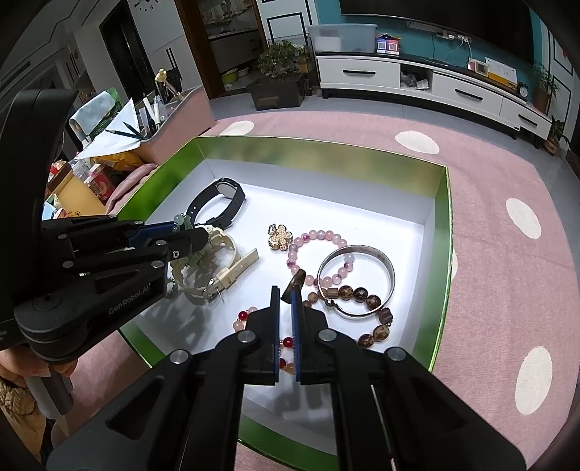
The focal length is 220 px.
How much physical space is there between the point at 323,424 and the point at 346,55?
175.3 centimetres

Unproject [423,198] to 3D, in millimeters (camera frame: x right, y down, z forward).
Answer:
(119, -33, 167)

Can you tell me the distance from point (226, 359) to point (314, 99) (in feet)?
6.092

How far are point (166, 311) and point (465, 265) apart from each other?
28.9 centimetres

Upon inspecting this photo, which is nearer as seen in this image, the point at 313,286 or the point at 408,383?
the point at 408,383

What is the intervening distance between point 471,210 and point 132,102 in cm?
67.2

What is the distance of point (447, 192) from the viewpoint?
0.119 m

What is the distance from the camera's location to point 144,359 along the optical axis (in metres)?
0.090

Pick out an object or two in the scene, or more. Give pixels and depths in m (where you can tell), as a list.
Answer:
- dark ring (295, 280)
- beaded pendant (180, 220): 0.156 m

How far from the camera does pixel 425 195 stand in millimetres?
164

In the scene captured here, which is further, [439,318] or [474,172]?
[474,172]

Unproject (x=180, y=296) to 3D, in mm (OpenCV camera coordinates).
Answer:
(-104, 59, 195)

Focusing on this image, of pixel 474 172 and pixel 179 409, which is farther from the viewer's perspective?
pixel 474 172

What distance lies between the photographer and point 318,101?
1497 mm

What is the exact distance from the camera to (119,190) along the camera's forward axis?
337mm

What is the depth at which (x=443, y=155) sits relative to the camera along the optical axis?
0.252 metres

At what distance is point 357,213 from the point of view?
0.214 meters

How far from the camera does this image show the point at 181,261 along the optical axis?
0.187m
